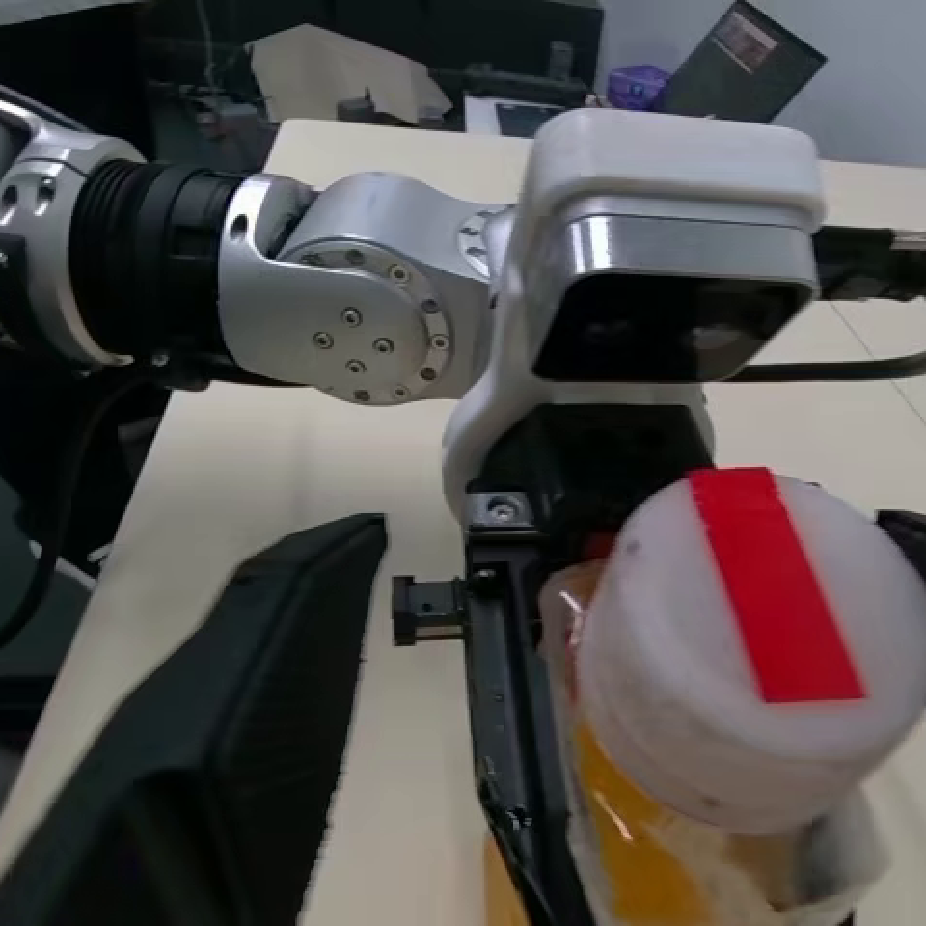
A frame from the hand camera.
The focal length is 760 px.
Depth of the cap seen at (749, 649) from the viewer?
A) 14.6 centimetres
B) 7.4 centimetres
B

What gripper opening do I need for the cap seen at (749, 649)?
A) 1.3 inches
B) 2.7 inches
A

